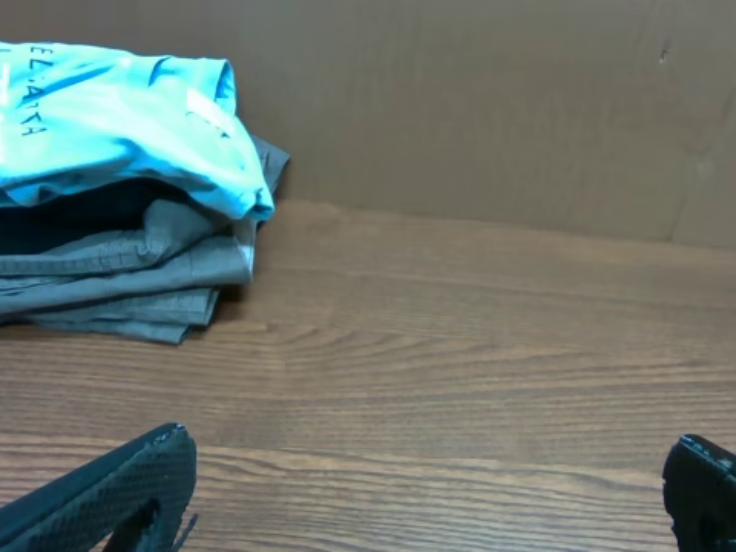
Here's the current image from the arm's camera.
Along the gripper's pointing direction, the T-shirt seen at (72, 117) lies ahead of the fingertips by 275 millimeters.
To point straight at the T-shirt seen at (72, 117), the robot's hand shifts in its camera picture up.
